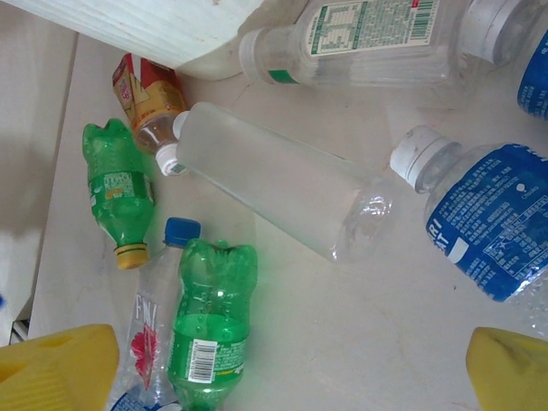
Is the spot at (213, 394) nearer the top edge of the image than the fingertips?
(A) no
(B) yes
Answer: A
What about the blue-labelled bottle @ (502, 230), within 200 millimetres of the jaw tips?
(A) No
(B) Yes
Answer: B
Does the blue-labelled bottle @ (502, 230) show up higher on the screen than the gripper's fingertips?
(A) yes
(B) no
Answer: A
